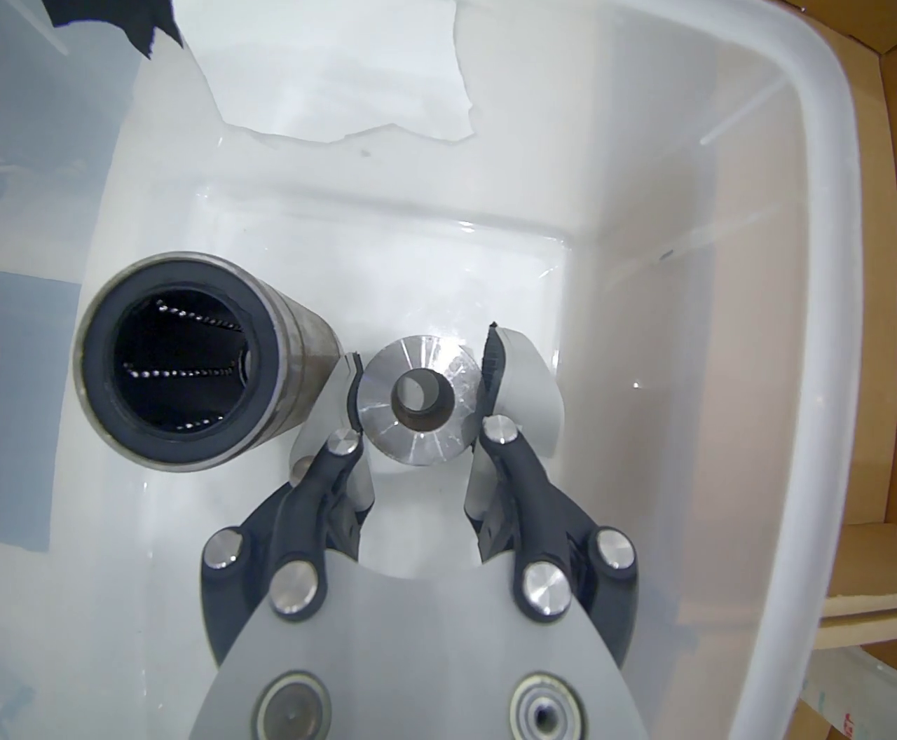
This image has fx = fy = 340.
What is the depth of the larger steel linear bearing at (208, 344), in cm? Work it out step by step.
True size: about 5.0 cm
Opposite edges: (136, 462), (251, 275)
Size in pixels = sqrt((251 - 136)^2 + (462 - 275)^2) = 220 px
Distance = focal length * true size / size in pixels = 340 * 5.0 / 220 = 7.7 cm
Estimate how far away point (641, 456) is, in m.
0.098
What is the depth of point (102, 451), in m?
0.136
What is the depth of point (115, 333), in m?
0.076
